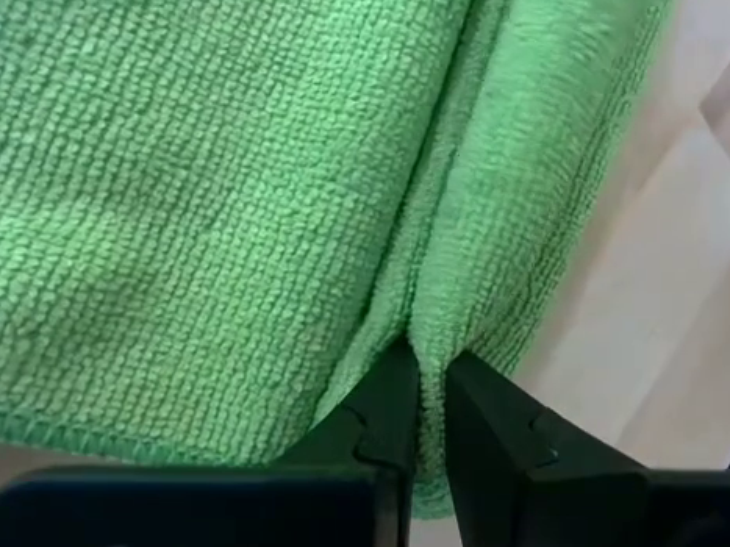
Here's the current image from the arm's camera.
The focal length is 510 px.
- estimated 3D distance, the surface at 316,108 to the surface at 133,261 (centimeters): 5
- distance between the surface at 113,414 and the surface at 527,274 (centimeters): 8
- the surface at 222,368 observed depth (centimeters): 10
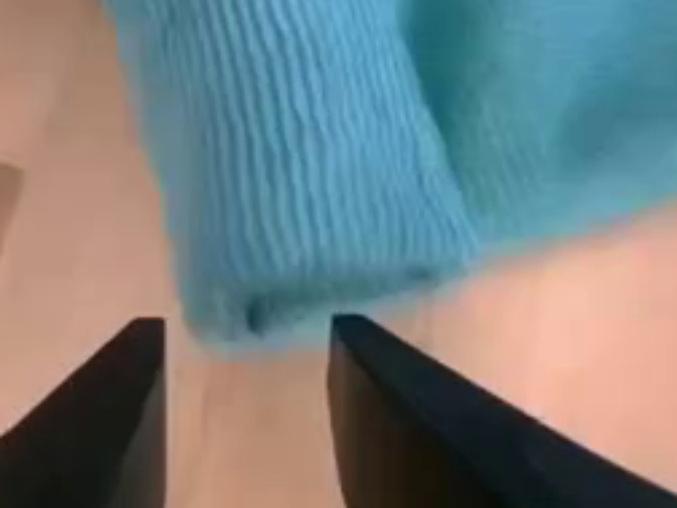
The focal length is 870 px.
- estimated 3D distance, the surface at 447,12 to the surface at 79,450 (centimeters): 11
- distance between the surface at 38,385 and the surface at 535,329 (centimeters): 8
- the surface at 79,450 observed depth (centimeters): 7
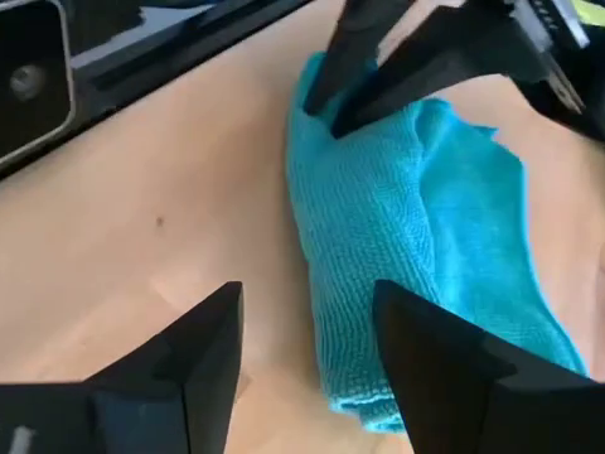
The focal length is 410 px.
- estimated 3D distance, the surface at 580,283 to the surface at 332,227 (centimeters): 16
- distance between the surface at 88,332 and the surface at 372,281 (centimeters): 8
- the surface at 332,227 observed depth (centimeters): 14
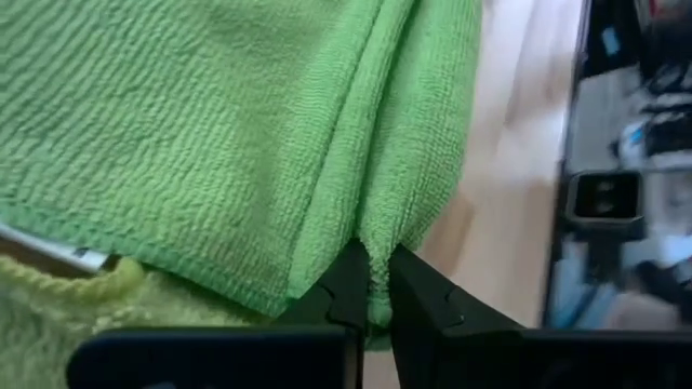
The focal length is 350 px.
- estimated 3D distance, the surface at 421,214 to the surface at 559,212 (centimeters): 21
- distance between the surface at 508,253 and the surface at 481,224 (centimeters): 4
- the surface at 337,225 observed depth (centimeters): 10
